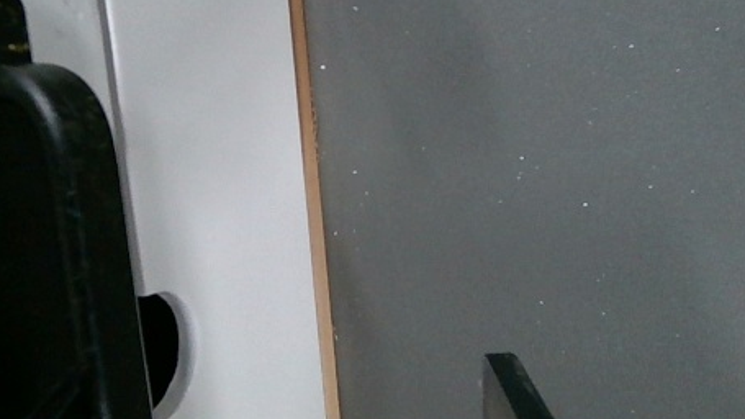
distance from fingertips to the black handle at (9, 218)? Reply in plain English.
3.3 inches away.
